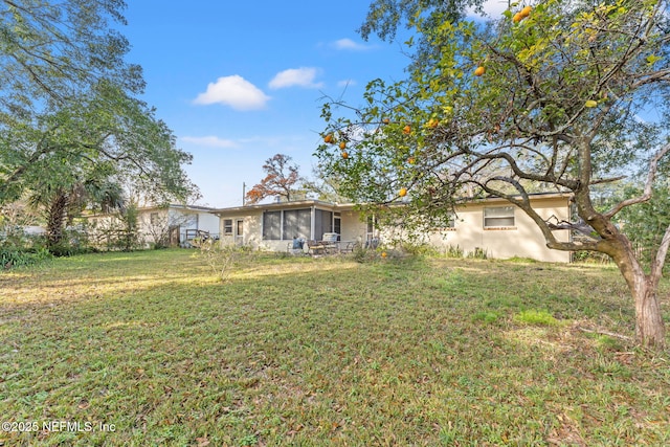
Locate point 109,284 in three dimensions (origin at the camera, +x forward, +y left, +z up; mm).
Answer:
(6492, 4836, -1302)

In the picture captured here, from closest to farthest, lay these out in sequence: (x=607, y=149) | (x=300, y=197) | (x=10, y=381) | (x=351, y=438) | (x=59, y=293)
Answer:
(x=351, y=438) < (x=10, y=381) < (x=607, y=149) < (x=59, y=293) < (x=300, y=197)

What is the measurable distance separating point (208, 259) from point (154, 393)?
620 cm

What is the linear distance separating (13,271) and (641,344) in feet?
42.0

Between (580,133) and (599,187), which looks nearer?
(580,133)

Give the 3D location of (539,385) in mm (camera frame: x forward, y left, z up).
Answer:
(2570, -1737, -1377)

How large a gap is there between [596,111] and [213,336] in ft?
15.6

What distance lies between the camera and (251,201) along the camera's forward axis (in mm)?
27453

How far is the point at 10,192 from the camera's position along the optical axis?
8055 millimetres

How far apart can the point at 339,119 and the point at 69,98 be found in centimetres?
865

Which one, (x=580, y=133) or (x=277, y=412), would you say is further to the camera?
(x=580, y=133)

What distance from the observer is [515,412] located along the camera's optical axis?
2.23m

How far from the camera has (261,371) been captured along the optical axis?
2.85 meters

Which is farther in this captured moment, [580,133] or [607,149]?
[607,149]

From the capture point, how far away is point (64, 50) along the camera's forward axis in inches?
282

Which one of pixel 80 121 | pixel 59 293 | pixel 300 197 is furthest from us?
pixel 300 197

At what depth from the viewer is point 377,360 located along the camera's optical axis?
304cm

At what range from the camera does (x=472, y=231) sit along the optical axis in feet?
40.1

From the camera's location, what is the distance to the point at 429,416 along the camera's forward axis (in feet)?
7.25

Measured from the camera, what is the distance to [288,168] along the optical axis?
26.4 m

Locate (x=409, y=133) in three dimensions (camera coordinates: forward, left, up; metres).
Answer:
(2.34, -0.58, 0.70)

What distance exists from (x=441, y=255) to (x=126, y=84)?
11.8 m

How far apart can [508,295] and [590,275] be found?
388 centimetres
